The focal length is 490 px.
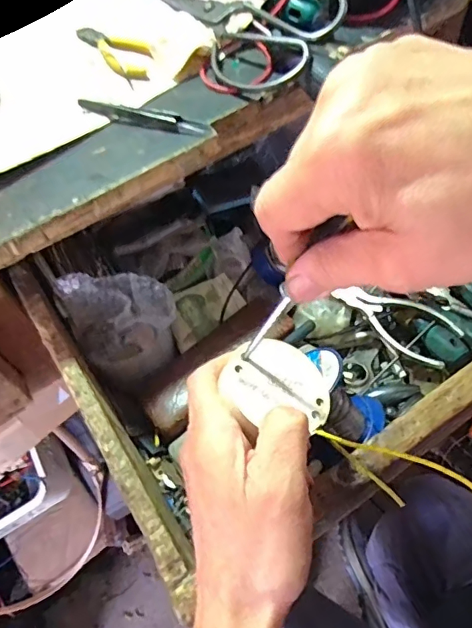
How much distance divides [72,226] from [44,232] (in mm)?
18

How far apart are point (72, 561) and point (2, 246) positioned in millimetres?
682

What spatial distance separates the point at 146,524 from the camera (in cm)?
29.9

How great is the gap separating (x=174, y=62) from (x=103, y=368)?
256mm

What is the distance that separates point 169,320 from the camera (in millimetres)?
412

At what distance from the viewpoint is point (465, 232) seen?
0.498ft

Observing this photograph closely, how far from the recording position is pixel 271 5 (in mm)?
389

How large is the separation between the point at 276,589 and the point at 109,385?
24.4 cm

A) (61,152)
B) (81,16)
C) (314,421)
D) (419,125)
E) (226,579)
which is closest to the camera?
(419,125)

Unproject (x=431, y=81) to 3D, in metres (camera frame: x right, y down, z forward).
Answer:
(0.062, -0.074, 0.155)

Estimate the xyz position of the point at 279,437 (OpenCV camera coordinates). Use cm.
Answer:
(2.0, 5.8, 23.0)

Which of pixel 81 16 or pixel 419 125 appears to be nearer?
pixel 419 125

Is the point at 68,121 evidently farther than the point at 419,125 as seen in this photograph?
Yes

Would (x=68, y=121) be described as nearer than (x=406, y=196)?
No

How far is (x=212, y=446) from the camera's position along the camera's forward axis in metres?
0.24

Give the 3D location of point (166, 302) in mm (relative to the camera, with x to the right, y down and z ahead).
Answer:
(-58, -10, 408)

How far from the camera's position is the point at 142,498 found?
309mm

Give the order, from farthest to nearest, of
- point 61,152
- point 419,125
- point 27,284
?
1. point 27,284
2. point 61,152
3. point 419,125

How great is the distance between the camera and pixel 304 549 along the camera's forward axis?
22.0 cm

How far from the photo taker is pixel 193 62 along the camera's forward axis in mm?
387

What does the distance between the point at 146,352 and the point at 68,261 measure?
0.12 metres

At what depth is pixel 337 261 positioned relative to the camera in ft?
0.63

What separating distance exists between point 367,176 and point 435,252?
0.03 metres
